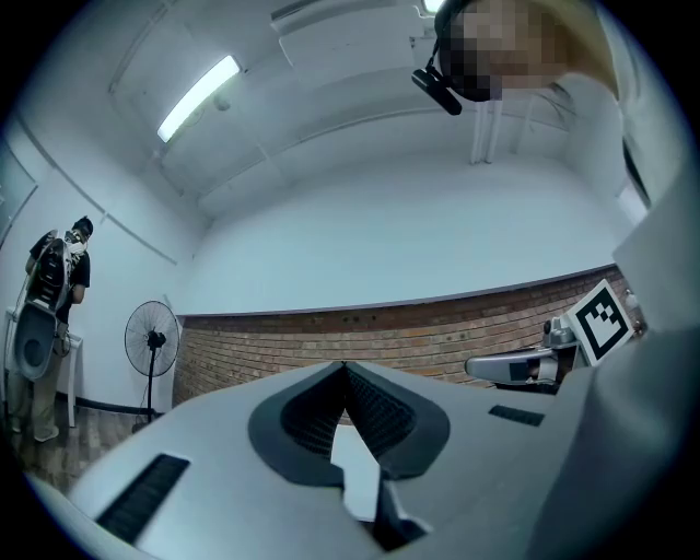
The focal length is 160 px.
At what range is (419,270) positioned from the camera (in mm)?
1038

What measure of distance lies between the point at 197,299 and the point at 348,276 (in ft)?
6.526

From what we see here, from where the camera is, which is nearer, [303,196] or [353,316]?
[353,316]

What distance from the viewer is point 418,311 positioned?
3.464 feet

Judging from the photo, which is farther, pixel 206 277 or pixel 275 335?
pixel 206 277

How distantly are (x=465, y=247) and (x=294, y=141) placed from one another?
222.8cm

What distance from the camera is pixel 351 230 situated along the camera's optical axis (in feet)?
4.468

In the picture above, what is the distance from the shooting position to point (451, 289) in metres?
0.924

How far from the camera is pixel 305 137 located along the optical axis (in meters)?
1.605

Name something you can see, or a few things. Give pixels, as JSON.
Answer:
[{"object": "standing fan", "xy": [151, 340]}]

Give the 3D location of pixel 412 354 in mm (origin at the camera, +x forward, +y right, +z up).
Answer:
(941, 397, -471)

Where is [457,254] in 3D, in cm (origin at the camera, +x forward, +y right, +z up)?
(101.2, 74.7, 17.6)

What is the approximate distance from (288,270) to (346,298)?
60.1cm

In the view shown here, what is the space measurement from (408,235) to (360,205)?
0.591 metres

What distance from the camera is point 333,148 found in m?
1.707

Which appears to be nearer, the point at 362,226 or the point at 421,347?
the point at 421,347

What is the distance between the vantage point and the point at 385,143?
1630 millimetres

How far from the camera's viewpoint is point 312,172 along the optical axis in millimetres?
1984
